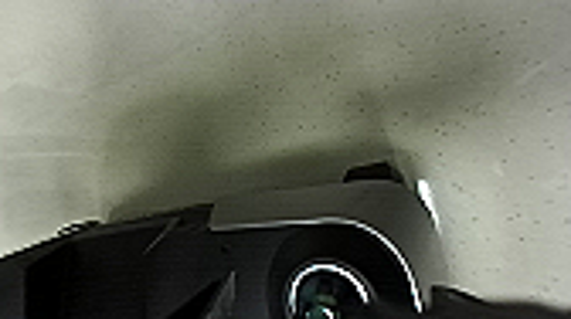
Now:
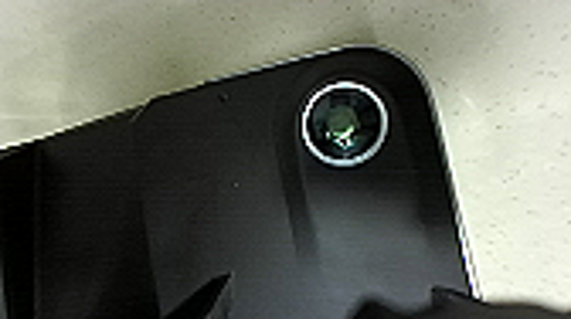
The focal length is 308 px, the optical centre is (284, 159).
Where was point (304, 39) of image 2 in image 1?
[319, 137]
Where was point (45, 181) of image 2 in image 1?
[72, 279]
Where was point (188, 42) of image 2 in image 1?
[214, 130]
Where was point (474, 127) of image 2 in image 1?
[492, 237]
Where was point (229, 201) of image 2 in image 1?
out of view
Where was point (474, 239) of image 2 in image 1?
out of view
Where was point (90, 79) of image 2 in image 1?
[127, 156]
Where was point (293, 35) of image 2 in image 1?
[311, 130]
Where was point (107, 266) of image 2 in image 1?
out of view
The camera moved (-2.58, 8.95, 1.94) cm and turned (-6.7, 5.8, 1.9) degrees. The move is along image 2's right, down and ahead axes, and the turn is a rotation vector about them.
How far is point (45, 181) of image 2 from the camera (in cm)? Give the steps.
In image 1: (72, 279)
Lens distortion: small
Without the rotation = (72, 279) rotated by (6.7, -5.8, -1.9) degrees = (36, 254)
Parallax in y = 254 - 181 = 73 px
Pixels from centre = 254 - 159 = 95 px
Depth = (focal length × move down - pixels from centre × move ahead) / parallax = (308 × 8.95 - 95 × 1.94) / 73 = (2756.6 - 184.3) / 73 = 2572.3 / 73 = 35.2 cm
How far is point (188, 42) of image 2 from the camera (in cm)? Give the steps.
In image 1: (214, 130)
Lens distortion: small
Without the rotation = (214, 130) rotated by (6.7, -5.8, -1.9) degrees = (177, 95)
Parallax in y = 95 - 42 = 53 px
Pixels from centre = 95 - 159 = -64 px
Depth = (focal length × move down - pixels from centre × move ahead) / parallax = (308 × 8.95 - (-64) × 1.94) / 53 = (2756.6 - (-124.16)) / 53 = 2880.76 / 53 = 54.4 cm
